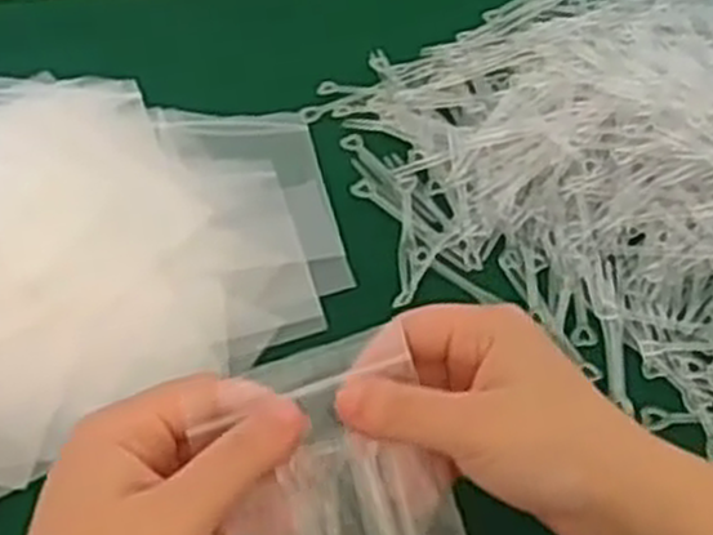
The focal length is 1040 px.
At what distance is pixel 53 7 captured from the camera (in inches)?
27.72

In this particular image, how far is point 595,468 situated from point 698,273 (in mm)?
181

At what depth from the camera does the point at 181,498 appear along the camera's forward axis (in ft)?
1.18

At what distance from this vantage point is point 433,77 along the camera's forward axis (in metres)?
0.62

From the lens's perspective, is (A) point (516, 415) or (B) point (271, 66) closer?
(A) point (516, 415)

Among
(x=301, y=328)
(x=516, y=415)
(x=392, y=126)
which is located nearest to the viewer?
(x=516, y=415)

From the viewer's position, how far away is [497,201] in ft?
1.77

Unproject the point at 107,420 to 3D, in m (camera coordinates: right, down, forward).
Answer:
(-0.080, 0.050, 0.374)

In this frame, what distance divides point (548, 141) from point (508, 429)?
23.4cm

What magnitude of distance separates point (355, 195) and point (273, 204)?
0.139 feet

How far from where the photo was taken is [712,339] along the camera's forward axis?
1.565 feet

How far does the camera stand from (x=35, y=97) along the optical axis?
23.41 inches

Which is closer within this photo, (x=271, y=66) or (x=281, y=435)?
(x=281, y=435)

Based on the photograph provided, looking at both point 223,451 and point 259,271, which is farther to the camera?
point 259,271

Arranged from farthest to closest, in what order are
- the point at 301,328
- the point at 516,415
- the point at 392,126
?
the point at 392,126 → the point at 301,328 → the point at 516,415

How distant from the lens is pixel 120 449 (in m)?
0.37

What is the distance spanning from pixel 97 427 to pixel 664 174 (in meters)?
0.31

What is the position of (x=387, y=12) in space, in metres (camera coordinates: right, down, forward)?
(0.021, -0.166, 0.672)

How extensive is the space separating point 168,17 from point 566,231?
30.4cm

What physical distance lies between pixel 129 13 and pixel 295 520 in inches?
16.24

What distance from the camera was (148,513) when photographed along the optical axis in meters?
0.36

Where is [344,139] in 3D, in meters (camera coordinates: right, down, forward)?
(-0.005, -0.073, 0.599)

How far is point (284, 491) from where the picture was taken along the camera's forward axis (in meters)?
0.39
